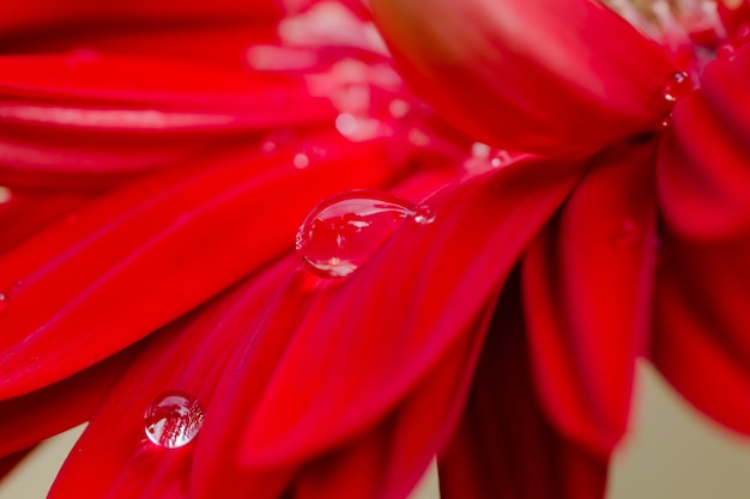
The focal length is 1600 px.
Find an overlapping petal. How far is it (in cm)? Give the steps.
Location: (400, 312)
Edges: (247, 463), (558, 162)
Size in the image = √((558 − 247)² + (463 − 162)²) = 433 px
Actual size ≈ 1.9 cm
Distance = focal length × actual size / size in the image = 1600 × 1.9 / 433 = 7.0 cm
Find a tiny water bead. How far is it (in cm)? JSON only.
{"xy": [352, 229], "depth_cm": 7.5}
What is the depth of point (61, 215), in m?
0.092
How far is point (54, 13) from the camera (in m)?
0.098
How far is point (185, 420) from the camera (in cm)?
7.4
